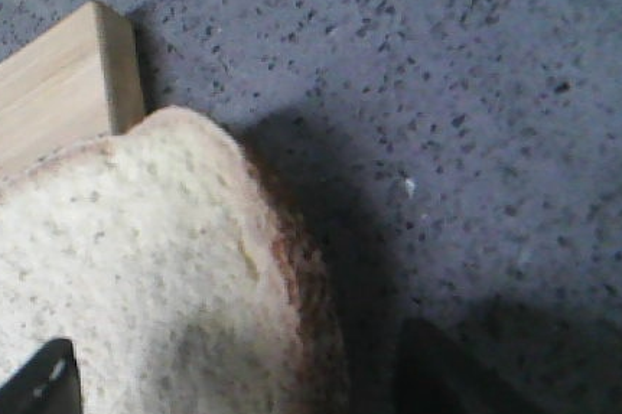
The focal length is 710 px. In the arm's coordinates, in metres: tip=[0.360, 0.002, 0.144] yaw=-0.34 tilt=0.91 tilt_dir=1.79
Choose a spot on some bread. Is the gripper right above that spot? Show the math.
Bread: pixel (88, 277)
Where the gripper would land: (276, 387)
Offset right in the picture ≈ -0.046 m
Offset up in the picture ≈ 0.027 m
Picture right, in the arm's axes = (cos(yaw), sin(yaw)) = (cos(-0.34), sin(-0.34)) = (0.943, -0.333)
Picture up, in the arm's axes = (-sin(yaw), cos(yaw)) = (0.333, 0.943)
Move = offset right × picture right + offset up × picture up = -0.046 × (0.943, -0.333) + 0.027 × (0.333, 0.943) = (-0.034, 0.041) m
New position = tip + move = (0.360, 0.002) + (-0.034, 0.041) = (0.326, 0.043) m
Length of the move = √((-0.034)² + 0.041²) = 0.053 m
Lined up (within 0.02 m)? 0.053 ≥ 0.02, so no
